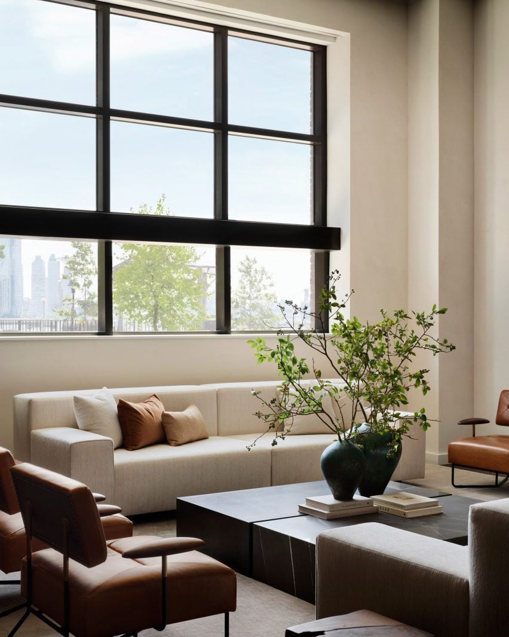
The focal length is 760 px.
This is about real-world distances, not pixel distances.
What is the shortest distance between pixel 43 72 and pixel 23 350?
2456mm

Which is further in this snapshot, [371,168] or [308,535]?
[371,168]

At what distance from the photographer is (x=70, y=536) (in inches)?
107

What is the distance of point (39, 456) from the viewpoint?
5.33m

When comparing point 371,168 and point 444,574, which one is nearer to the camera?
point 444,574

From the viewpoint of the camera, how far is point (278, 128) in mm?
7902

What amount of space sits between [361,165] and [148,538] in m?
5.48

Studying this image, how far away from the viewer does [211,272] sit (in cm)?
748

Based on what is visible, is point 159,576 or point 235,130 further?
point 235,130

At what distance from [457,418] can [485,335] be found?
35.8 inches

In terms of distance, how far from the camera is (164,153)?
23.7ft

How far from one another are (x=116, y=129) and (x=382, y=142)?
2.87m

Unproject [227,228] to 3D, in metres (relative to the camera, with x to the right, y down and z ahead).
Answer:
(-0.26, -0.87, 7.32)

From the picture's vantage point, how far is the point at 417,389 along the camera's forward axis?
8016 mm

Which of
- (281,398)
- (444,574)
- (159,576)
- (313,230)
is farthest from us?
(313,230)

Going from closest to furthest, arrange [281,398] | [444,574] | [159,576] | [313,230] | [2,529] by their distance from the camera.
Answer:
[444,574], [159,576], [2,529], [281,398], [313,230]

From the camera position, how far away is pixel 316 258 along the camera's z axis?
815cm

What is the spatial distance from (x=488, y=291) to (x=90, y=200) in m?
4.09

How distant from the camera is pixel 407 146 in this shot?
826 cm

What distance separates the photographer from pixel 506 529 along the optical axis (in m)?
2.20

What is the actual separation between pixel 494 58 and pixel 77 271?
474cm

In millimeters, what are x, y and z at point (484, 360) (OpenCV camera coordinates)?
(2385, 433, 7828)

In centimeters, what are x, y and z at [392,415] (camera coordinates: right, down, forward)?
(78, 55, 429)
